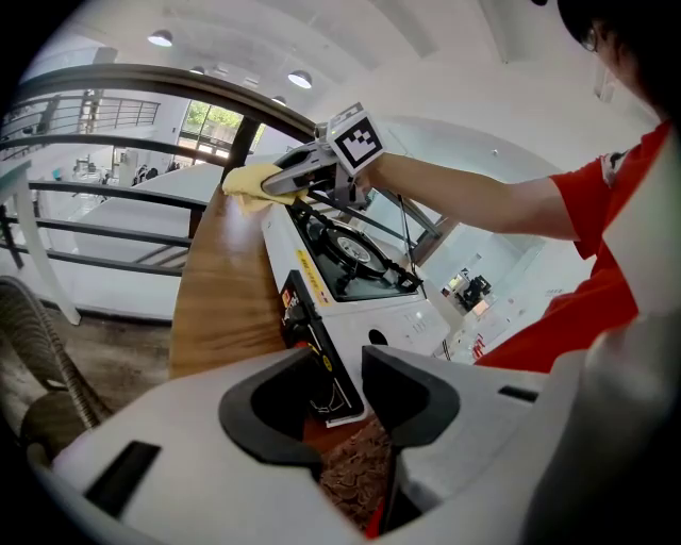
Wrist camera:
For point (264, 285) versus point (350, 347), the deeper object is point (264, 285).
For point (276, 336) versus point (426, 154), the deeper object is point (426, 154).
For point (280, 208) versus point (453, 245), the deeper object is point (453, 245).
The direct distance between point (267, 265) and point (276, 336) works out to 12.7 centimeters.
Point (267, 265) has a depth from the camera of 25.7 centimeters.
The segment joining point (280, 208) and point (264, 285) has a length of 13.0 centimeters.
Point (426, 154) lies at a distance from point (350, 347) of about 456.3 centimeters.
